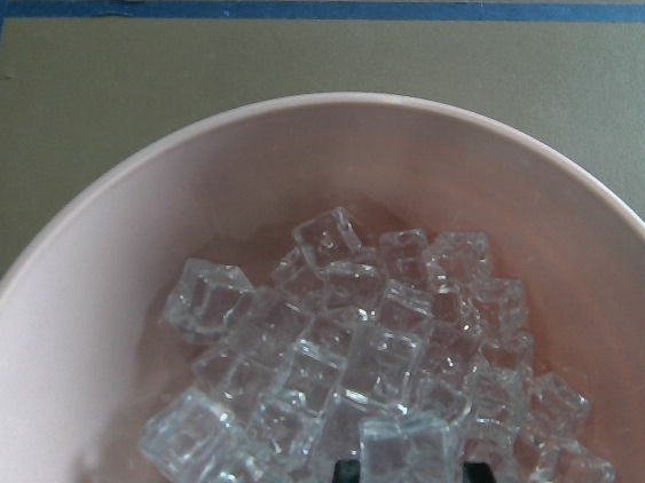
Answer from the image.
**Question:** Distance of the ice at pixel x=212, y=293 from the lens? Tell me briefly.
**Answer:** Close to 0.19 m.

